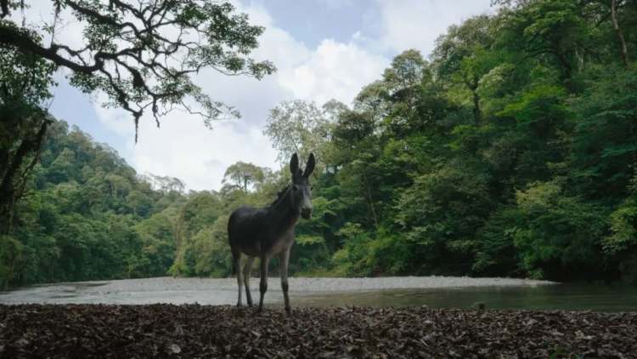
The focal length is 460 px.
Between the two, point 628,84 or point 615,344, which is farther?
point 628,84

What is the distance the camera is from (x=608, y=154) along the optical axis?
2280cm

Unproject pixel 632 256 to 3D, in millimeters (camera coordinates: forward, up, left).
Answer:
(21953, -3682, -15032)

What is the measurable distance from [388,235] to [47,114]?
33.4 m

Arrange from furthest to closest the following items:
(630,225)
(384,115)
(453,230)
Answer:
(384,115)
(453,230)
(630,225)

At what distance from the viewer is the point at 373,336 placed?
657cm

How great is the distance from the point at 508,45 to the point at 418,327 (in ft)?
122

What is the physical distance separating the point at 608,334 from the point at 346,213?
48.9m

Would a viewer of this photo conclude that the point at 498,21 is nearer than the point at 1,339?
No

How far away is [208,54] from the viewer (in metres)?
14.2

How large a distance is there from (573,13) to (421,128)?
18202mm

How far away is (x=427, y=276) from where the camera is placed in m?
33.5

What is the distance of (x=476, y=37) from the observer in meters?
49.8

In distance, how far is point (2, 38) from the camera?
9.21 metres

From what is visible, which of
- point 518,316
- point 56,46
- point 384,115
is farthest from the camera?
point 384,115

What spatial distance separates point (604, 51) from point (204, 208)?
55966 millimetres

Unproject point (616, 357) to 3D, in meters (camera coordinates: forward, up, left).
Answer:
(5.39, -2.09, -3.50)

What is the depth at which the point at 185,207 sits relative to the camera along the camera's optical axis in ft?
238

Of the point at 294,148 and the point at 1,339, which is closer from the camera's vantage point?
the point at 1,339

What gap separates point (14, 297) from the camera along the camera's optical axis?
2798cm

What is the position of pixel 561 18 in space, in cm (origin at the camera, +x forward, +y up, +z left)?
(3150, 1106, -1672)

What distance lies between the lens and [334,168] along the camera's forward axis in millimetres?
59719

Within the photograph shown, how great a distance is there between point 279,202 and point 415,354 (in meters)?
5.01
